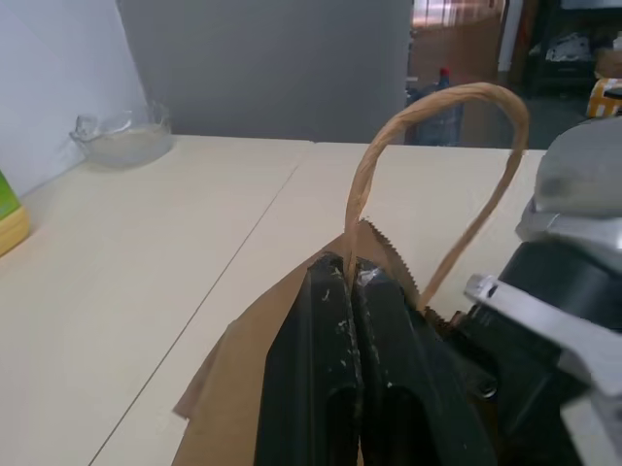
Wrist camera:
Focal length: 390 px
Depth order question: does pixel (151, 141) come after pixel (17, 291) going away from the camera?

yes

Of pixel (146, 443) and pixel (398, 290), which one is farther from the camera?

pixel (146, 443)

Distance from camera: which is greater, pixel (327, 336) or pixel (592, 245)?

pixel (592, 245)

Length of the straight line joining pixel (592, 245) and pixel (17, 291)? Roughly is fine. Don't use digits.

twenty inches

how about pixel (149, 416), is it farther than 20 inches from the camera

no

How much is the distance from pixel (327, 336) to pixel (149, 416)? Roughly is fine. Don't use digits.

eleven inches

